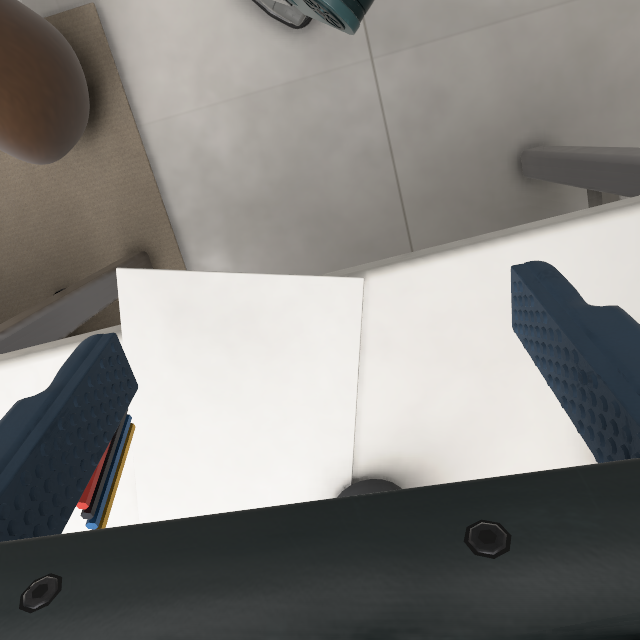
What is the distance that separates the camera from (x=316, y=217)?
1228 millimetres

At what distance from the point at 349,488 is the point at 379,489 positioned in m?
0.031

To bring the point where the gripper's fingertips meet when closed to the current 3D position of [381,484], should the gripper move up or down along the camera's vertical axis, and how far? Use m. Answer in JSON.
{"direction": "down", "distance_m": 0.158}

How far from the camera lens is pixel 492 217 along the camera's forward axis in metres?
1.217

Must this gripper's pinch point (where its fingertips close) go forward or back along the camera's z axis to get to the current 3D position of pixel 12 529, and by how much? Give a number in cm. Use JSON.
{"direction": "back", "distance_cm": 5.3}

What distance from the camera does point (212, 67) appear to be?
1134mm

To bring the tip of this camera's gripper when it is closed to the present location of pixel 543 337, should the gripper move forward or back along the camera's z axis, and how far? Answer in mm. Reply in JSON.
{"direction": "back", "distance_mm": 30}

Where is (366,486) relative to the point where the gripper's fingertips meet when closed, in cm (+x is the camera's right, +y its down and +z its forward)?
(4.7, 15.9, 36.7)

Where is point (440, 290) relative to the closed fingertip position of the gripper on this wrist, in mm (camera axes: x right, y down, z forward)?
(109, -29, 319)

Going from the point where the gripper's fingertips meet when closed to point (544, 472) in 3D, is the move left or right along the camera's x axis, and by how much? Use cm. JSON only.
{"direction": "right", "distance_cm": 2.8}

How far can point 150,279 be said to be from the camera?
0.473 metres

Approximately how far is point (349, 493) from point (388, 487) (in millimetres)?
39

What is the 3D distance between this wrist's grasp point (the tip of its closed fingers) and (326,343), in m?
0.336

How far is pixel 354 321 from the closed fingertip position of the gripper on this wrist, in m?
0.329

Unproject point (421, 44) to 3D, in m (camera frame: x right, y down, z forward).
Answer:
(0.211, -0.572, 1.109)

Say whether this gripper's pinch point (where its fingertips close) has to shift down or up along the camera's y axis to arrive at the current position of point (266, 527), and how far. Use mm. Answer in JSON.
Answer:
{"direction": "down", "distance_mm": 22}

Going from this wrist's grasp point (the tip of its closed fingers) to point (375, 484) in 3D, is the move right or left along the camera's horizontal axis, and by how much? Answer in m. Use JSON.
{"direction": "right", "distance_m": 0.056}

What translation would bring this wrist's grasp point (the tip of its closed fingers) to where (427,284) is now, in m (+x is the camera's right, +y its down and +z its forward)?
(0.097, -0.034, 0.318)

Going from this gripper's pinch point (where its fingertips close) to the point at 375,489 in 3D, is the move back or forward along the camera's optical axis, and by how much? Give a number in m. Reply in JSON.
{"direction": "forward", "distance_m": 0.362}

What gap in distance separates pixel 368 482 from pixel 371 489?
0.011 meters
